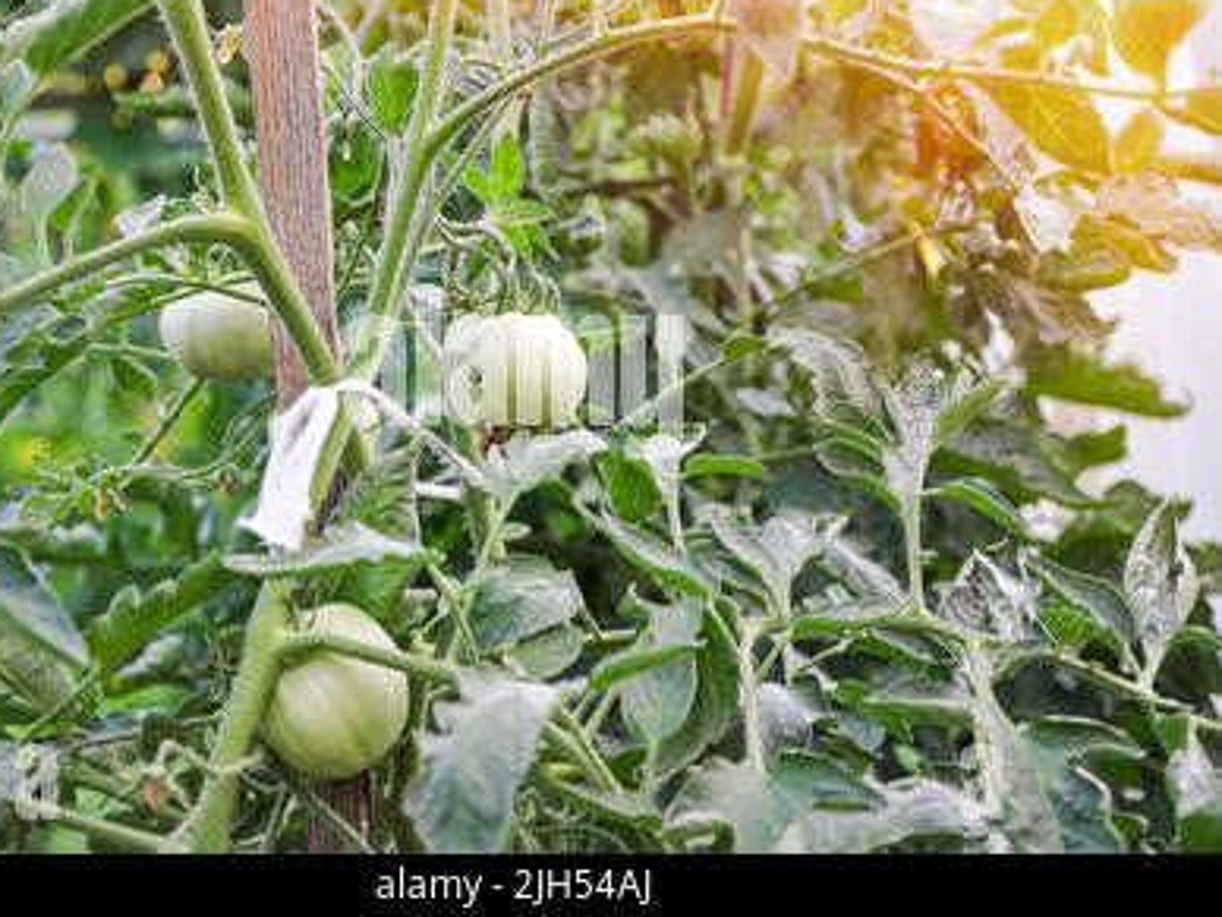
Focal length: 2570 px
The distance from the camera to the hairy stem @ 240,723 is one hundred eleven centimetres.
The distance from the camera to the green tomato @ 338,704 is one hundred ten centimetres.
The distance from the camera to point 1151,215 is one hundred twenty centimetres.
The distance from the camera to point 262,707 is one hundred twelve centimetres.
